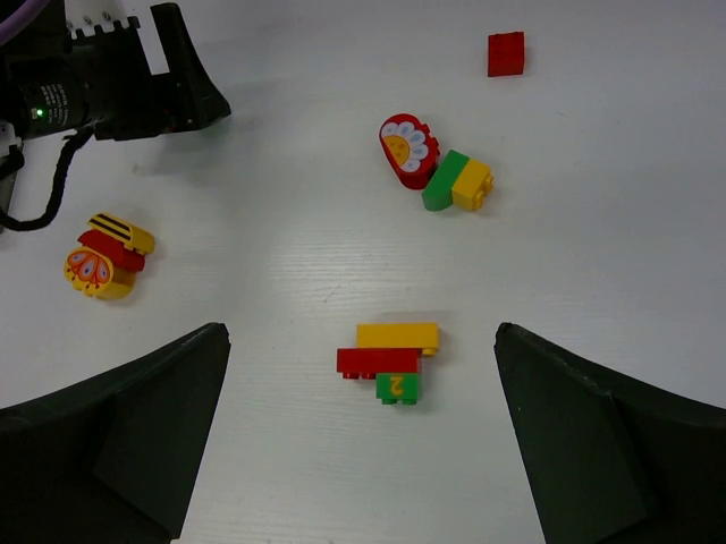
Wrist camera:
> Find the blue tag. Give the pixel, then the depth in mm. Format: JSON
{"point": null, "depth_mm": null}
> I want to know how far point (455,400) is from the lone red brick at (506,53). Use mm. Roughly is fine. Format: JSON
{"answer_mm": 307}
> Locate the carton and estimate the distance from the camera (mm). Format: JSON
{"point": null, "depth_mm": null}
